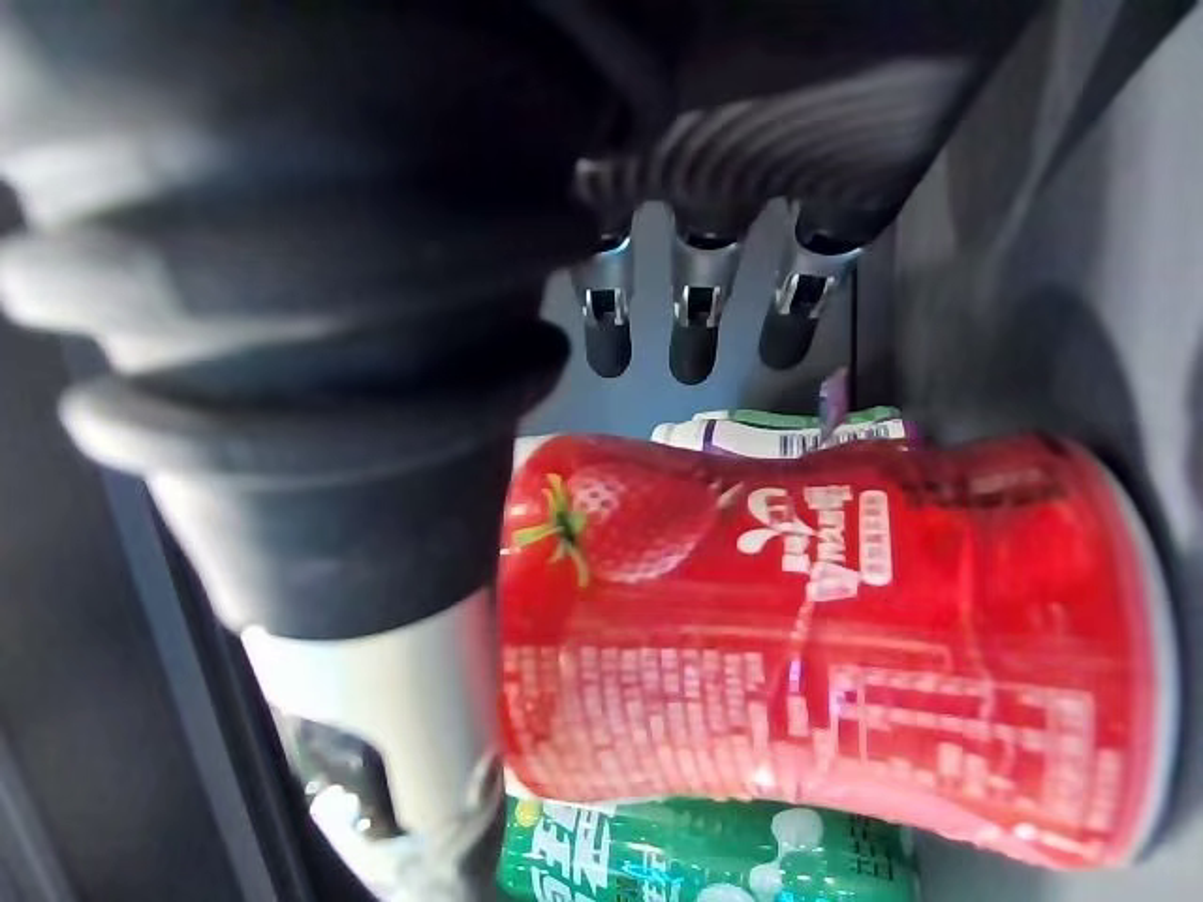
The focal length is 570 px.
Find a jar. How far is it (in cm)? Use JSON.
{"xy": [828, 639], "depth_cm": 7.9}
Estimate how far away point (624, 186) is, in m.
0.072
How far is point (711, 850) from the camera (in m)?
0.212
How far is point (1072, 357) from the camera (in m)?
0.095
